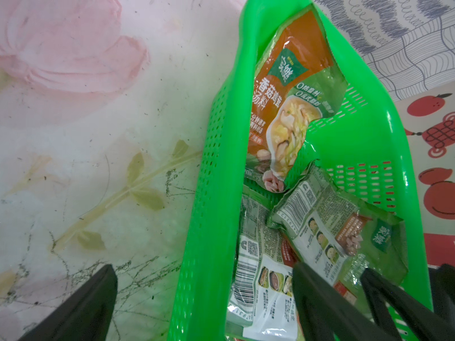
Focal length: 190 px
- Advancing 20 mm: do the gripper fingertips stop short of the printed packet near (262, 313)? (yes/no)
- yes
- in the photo, does the green basket near (359, 141) have to go down or up to get to the printed packet near (262, 313)?
- down
- Which side of the image would the green basket near (359, 141) move toward on its way to the printed packet near (262, 313), the left or the right?
- left
- Would a 230 mm advance of the gripper leave its fingertips short of the spot where they're even with the green basket near (359, 141)? (yes/no)
- no
